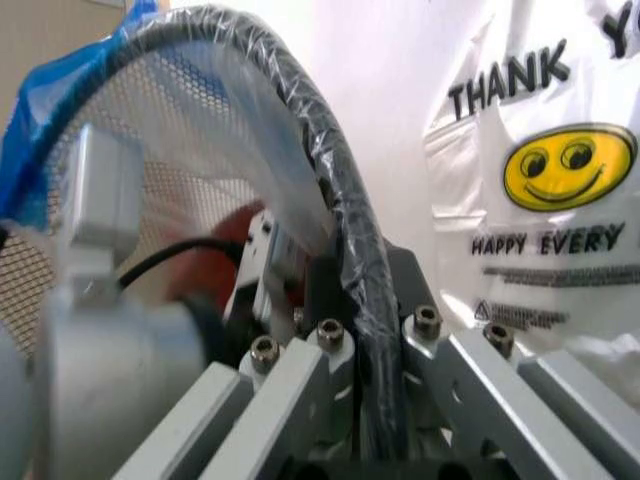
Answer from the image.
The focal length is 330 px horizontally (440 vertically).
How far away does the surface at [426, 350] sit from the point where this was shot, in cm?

8.6 centimeters

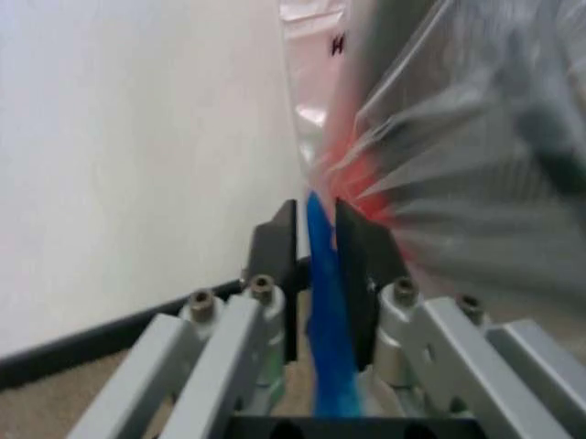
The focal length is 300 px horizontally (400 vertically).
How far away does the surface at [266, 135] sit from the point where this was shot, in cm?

41.7 centimeters

